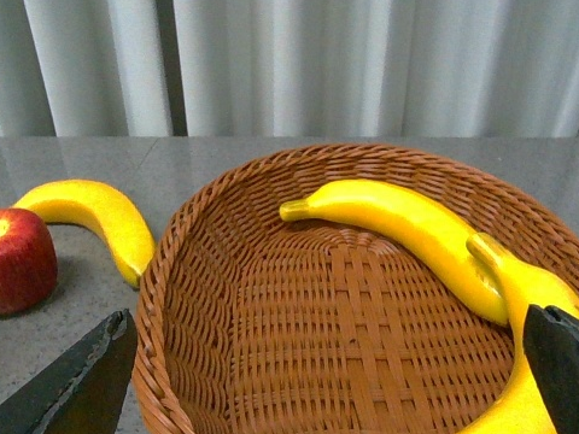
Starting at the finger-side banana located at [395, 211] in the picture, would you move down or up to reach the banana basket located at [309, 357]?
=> Down.
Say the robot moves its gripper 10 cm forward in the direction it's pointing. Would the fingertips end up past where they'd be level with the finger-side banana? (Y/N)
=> N.
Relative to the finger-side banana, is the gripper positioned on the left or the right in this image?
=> Left.
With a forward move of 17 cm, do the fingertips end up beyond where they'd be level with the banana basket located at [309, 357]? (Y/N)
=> Y.
